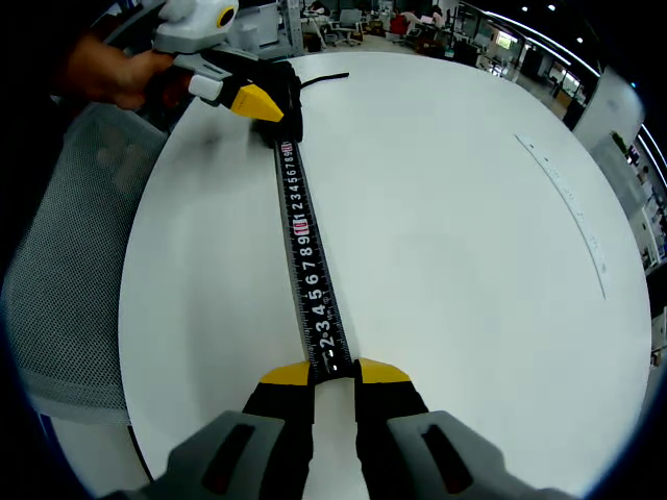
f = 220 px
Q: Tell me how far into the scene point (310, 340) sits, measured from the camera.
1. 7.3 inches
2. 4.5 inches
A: 2. 4.5 inches
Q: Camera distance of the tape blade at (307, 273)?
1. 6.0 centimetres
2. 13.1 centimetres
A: 2. 13.1 centimetres
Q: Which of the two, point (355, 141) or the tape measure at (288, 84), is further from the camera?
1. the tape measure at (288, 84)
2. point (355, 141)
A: 2. point (355, 141)
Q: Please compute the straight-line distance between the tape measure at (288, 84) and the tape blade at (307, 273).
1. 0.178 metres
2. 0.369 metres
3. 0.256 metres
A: 1. 0.178 metres
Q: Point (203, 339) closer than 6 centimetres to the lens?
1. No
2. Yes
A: 1. No
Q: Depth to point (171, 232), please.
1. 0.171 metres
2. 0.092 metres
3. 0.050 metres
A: 1. 0.171 metres
